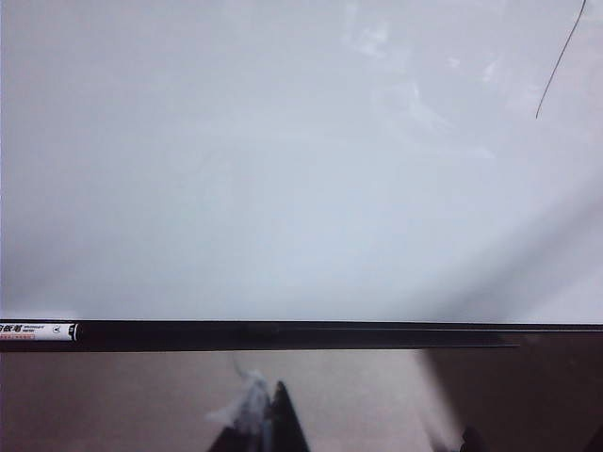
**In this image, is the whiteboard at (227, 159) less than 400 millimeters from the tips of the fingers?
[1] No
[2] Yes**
2

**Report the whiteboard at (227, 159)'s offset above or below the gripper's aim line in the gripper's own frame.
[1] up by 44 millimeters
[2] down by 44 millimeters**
2

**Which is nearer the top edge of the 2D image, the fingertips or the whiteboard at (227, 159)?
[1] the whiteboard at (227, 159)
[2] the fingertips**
1

